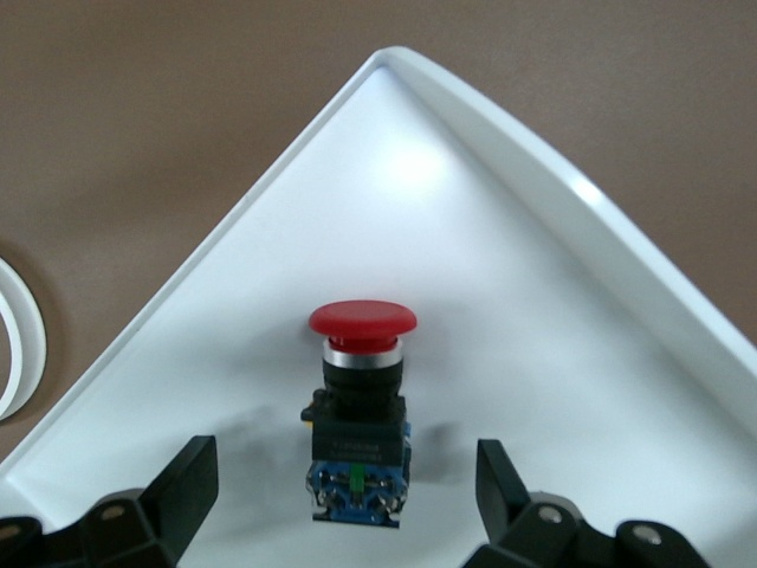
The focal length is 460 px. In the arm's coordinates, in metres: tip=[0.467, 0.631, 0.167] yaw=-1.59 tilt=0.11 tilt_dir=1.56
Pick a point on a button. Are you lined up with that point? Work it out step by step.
Button: at (357, 408)
Going straight down, the gripper lands at: (354, 441)
Error right in the image: about 0.001 m
Error up in the image: about 0.011 m
Image right, in the arm's axes = (cos(yaw), sin(yaw)) = (cos(-1.59), sin(-1.59)) = (-0.019, -1.000)
Image up, in the arm's axes = (-sin(yaw), cos(yaw)) = (1.000, -0.019)
Move = error right * image right + error up * image up = 0.001 * (-0.019, -1.000) + 0.011 * (1.000, -0.019) = (0.011, -0.001) m
Target = tip + move = (0.467, 0.631) + (0.011, -0.001) = (0.478, 0.630) m
Distance to move = sqrt(0.011^2 + (-0.001)^2) = 0.011 m
Lined up (within 0.02 m)? 0.011 < 0.02, so yes
